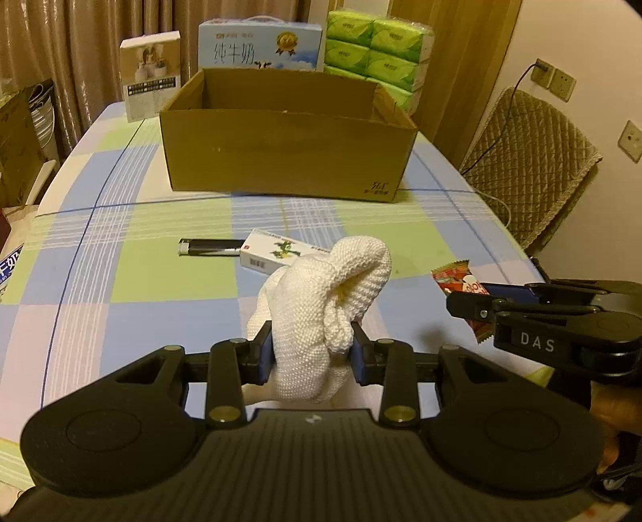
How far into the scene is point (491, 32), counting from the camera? approx. 64.4 cm
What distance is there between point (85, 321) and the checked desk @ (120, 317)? approx. 4.6 cm
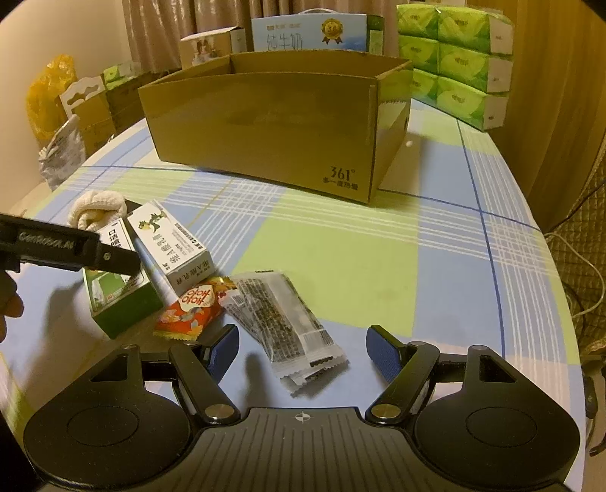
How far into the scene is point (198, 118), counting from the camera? approx. 28.9 cm
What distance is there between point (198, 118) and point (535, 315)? approx. 40.1 cm
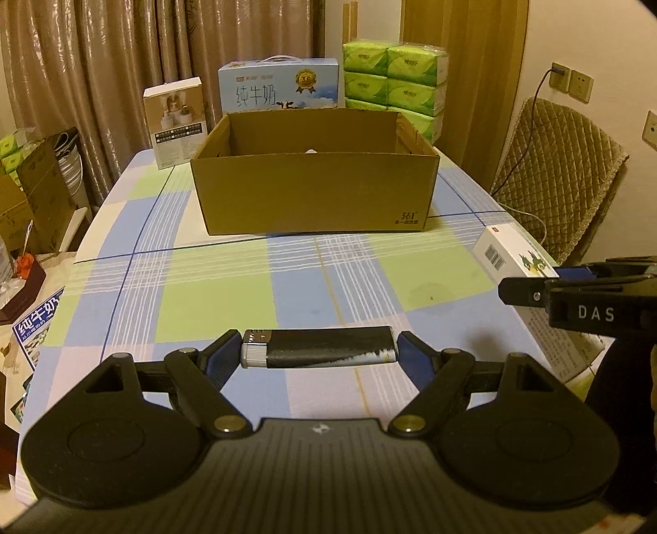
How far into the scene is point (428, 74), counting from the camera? approx. 58.2 cm
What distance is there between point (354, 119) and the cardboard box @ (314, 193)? approx. 22.6 cm
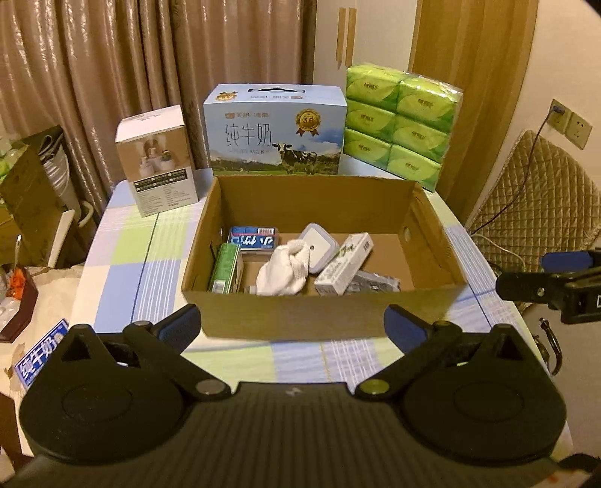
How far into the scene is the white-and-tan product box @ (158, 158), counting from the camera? approx. 45.7 cm
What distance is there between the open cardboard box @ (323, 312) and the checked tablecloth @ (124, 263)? approx. 37.4 cm
